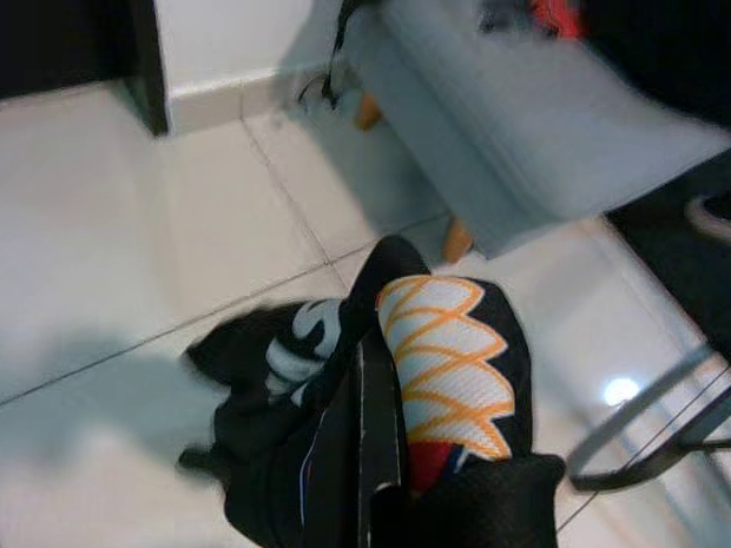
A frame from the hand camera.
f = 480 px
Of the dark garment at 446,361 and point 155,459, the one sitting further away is point 155,459.
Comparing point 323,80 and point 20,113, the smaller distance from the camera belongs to point 20,113.
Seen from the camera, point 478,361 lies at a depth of 7.7 cm.
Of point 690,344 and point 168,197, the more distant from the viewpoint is point 690,344.
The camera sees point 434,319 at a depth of 8.4 cm.
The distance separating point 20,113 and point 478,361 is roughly 100.6 cm.
